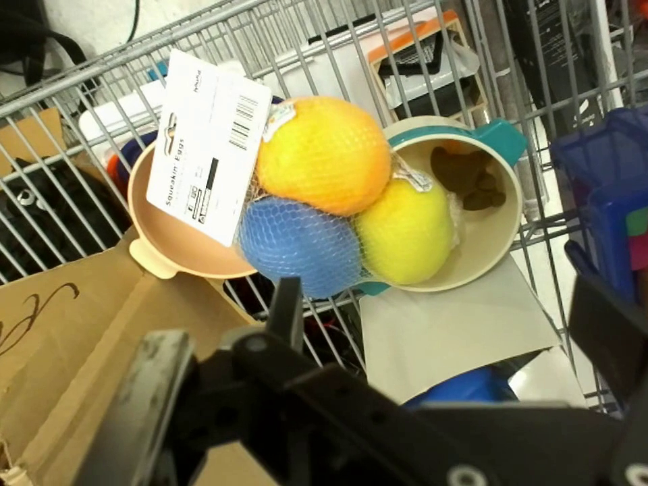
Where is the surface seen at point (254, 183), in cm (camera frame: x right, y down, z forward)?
(-4.1, -3.5, 29.9)

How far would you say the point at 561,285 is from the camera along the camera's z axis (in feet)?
1.438

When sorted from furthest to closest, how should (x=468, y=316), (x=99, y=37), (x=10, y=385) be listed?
(x=99, y=37), (x=468, y=316), (x=10, y=385)

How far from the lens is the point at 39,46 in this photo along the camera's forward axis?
92.5cm

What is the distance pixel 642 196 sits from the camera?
9.88 inches

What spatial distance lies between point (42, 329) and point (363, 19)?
59.3cm

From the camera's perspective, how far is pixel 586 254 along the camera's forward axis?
373 millimetres

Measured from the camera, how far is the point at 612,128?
340 mm

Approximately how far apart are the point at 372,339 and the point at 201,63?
0.791 ft

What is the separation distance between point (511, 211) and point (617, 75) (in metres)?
0.608

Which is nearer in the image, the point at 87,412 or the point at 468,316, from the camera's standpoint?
the point at 87,412

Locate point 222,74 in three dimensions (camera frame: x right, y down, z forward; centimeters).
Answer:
(-5.8, -9.7, 28.7)

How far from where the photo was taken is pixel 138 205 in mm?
353

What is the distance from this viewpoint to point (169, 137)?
1.041 feet

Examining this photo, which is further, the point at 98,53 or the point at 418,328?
the point at 98,53

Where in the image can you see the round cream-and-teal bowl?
(487, 237)

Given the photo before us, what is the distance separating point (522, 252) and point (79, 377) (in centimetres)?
35.2

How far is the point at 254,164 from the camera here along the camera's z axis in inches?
11.53
